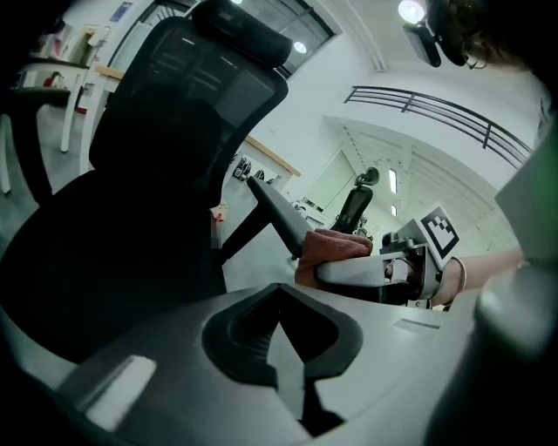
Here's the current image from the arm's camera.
depth check: the spot at pixel (233,216) vs the spot at pixel (396,159), which is farther

The spot at pixel (396,159).

How far away does the spot at pixel (303,125) sit from the point where this was shot?

8.2 ft.

depth of the spot at pixel (318,206)

15.1 ft.

